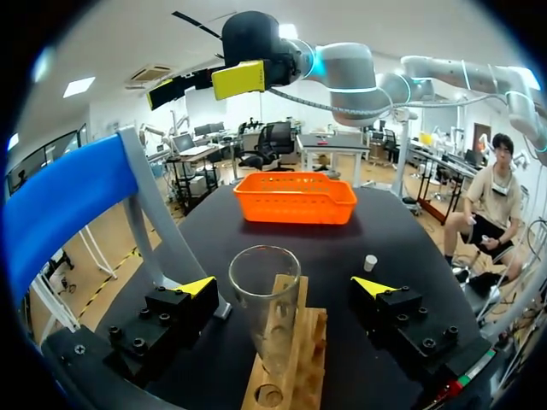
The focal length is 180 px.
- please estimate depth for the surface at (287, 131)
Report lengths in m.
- The depth is 3.00 meters.
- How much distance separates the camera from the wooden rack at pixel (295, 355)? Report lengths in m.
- Roughly 0.12 meters from the viewpoint.
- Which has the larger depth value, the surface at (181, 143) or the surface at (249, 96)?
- I think the surface at (249, 96).
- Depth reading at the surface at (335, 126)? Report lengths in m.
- The depth is 4.46 meters.
